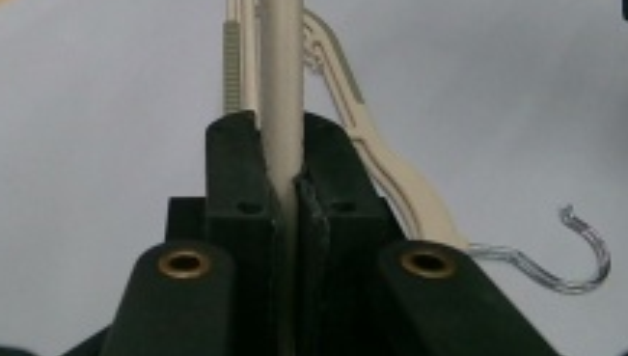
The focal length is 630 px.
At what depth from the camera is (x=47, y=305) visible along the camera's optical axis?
11.85 inches

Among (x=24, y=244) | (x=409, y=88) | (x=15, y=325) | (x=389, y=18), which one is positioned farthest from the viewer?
(x=389, y=18)

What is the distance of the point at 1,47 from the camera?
16.07 inches

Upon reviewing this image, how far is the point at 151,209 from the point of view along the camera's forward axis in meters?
0.345

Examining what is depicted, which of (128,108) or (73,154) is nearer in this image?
(73,154)

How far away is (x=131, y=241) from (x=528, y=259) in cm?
20.9

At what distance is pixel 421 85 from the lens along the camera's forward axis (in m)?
0.436

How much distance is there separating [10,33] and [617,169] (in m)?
0.408

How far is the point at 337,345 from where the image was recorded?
0.075 meters

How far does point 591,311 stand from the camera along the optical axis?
1.134ft

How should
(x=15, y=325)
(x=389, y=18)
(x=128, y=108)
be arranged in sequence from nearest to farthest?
(x=15, y=325) < (x=128, y=108) < (x=389, y=18)

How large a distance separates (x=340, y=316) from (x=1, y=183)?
324 millimetres

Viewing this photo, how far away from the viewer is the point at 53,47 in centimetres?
41.5

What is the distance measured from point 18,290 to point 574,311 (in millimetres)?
279

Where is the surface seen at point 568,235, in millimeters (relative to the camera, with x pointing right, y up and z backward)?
(136, -30, -373)

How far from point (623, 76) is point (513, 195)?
0.147m

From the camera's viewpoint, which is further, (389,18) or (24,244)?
(389,18)

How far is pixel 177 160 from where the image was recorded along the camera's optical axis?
0.369 m

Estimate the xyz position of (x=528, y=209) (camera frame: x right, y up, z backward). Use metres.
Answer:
(0.118, -0.017, -0.381)

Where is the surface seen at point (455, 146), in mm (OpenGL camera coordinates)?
(85, 20, -405)

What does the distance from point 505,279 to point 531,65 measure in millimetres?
179

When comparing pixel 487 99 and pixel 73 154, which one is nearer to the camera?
pixel 73 154

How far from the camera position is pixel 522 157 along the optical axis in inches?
15.97
